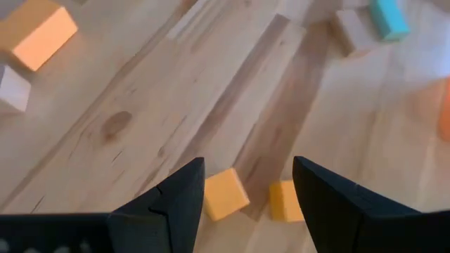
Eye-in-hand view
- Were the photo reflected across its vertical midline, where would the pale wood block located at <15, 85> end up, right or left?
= right
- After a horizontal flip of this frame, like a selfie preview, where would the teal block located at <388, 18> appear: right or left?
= left
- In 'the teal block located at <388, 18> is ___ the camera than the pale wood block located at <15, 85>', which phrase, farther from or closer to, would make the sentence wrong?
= closer to
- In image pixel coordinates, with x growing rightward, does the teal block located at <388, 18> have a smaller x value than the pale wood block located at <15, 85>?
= no
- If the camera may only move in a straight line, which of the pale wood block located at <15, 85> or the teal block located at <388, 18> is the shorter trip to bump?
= the pale wood block
